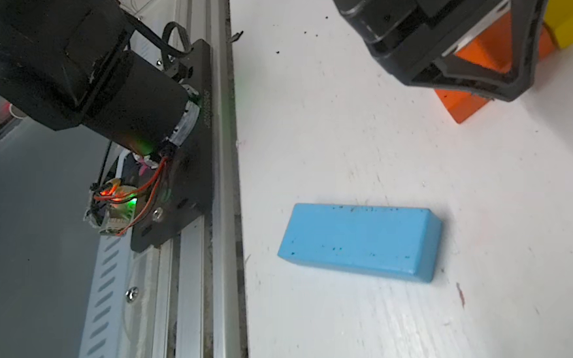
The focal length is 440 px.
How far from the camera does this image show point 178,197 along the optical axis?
0.342 m

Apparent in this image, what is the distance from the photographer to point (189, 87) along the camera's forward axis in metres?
0.392

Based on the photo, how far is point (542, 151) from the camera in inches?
6.90

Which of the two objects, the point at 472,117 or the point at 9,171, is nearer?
the point at 472,117

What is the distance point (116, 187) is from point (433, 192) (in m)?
0.273

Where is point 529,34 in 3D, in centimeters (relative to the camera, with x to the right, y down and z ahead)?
(9.4, -5.2, 15.1)

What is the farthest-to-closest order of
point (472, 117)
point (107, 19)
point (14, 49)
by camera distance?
1. point (107, 19)
2. point (14, 49)
3. point (472, 117)

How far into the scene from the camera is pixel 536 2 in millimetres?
138

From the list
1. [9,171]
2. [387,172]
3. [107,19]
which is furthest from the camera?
[9,171]

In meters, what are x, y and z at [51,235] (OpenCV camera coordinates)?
(-0.208, 0.046, 0.485)

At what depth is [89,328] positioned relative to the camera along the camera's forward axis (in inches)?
14.23

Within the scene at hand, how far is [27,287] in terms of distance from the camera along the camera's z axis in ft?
1.514

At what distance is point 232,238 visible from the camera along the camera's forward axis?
30.4 cm

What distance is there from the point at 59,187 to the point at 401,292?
43.3 centimetres

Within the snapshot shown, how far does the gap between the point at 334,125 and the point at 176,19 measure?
33.9 centimetres

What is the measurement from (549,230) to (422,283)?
58 millimetres

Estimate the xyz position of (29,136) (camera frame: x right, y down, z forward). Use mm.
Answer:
(-326, -56, 688)

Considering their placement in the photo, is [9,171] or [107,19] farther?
[9,171]

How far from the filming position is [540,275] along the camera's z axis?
15.7 cm

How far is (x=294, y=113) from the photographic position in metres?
0.315

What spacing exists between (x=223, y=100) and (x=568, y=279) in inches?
11.92

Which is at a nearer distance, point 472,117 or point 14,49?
point 472,117

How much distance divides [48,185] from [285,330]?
1.328 ft
